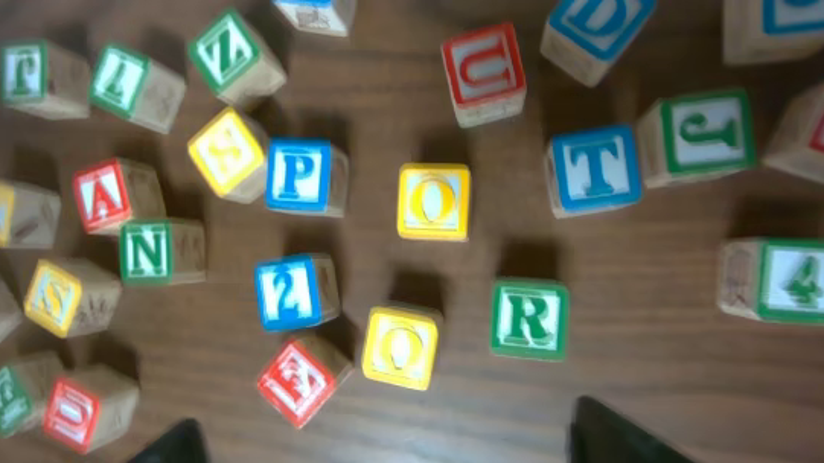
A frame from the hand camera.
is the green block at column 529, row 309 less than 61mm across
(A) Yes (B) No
(A) Yes
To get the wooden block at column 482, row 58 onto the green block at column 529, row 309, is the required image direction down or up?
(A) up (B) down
(B) down
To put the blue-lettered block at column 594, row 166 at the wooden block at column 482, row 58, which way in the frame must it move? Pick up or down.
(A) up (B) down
(A) up
